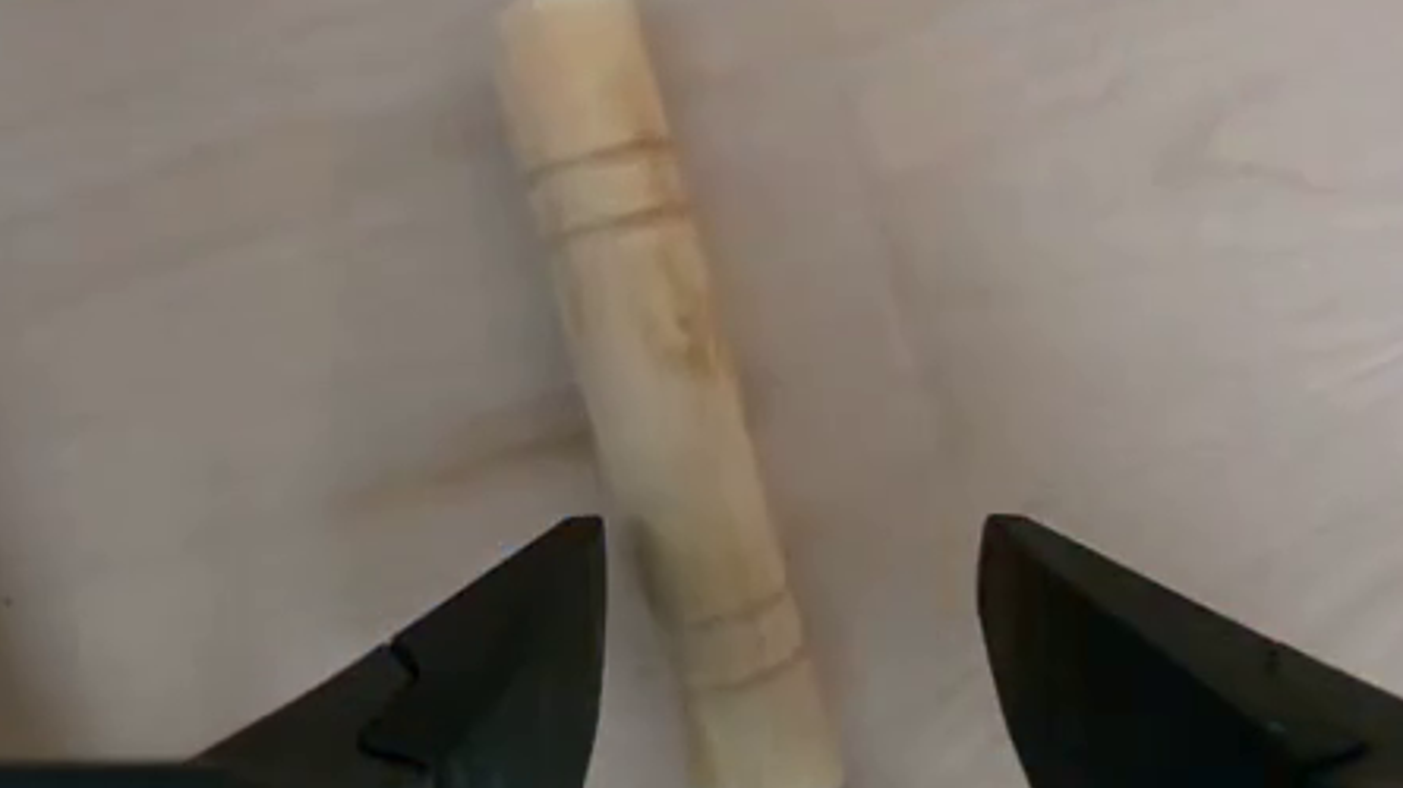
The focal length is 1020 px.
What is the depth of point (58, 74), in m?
0.131
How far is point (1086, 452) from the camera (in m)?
0.124
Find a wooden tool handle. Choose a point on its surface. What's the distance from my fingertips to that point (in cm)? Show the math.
Where the fingertips would meet: pixel (787, 555), depth ≈ 10.9 cm
Wooden tool handle: pixel (581, 102), depth ≈ 11.3 cm
Ahead = object depth - fingertip depth = 11.3 - 10.9 = 0.4 cm
Right of the fingertips ≈ -2.2 cm
Down from the fingertips ≈ -5.0 cm
Distance = √(ahead² + right² + down²) = √(0.4² + (-2.2)² + (-5.0)²) = 5.5 cm
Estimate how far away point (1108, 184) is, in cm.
12.3
